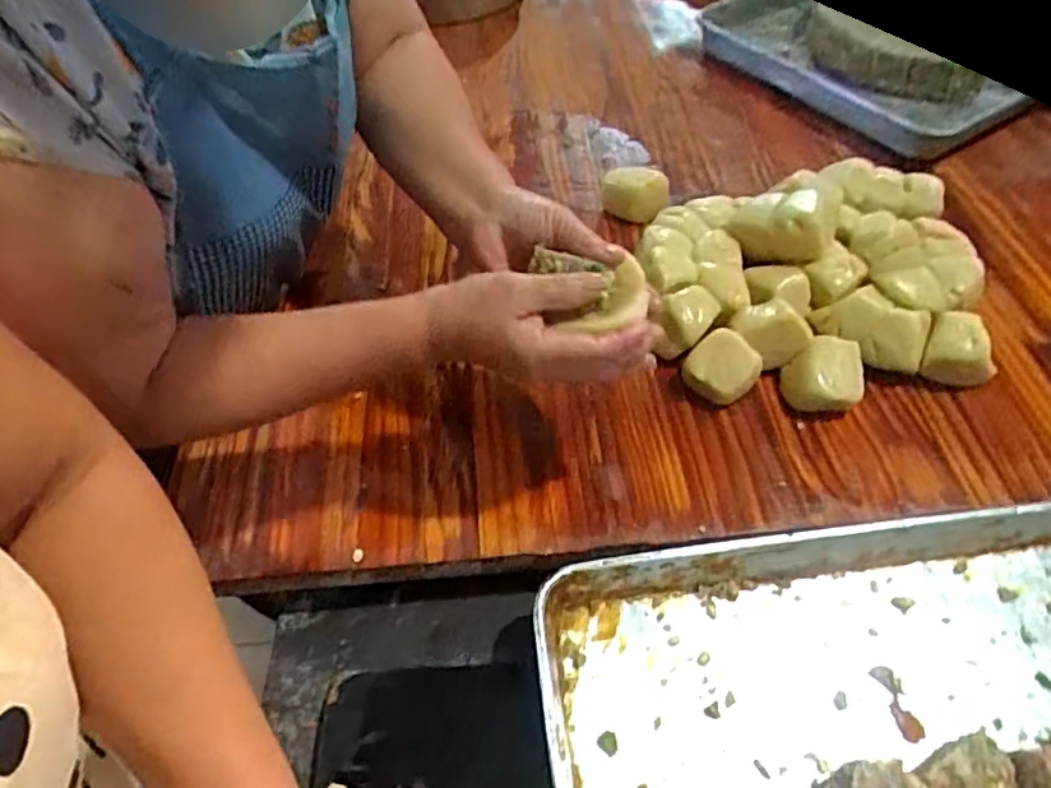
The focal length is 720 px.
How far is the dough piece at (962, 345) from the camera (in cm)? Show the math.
Endpoints: (918, 370), (996, 370)
Real size ≈ 6.7 cm
Size in pixels = 996 - 918 = 78 px
Distance from the camera = focal length × real size / size in pixels = 720 × 6.7 / 78 = 61.8 cm
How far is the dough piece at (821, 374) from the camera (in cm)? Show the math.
Endpoints: (778, 376), (864, 376)
Real size ≈ 7.3 cm
Size in pixels = 864 - 778 = 86 px
Distance from the camera = focal length × real size / size in pixels = 720 × 7.3 / 86 = 61.1 cm
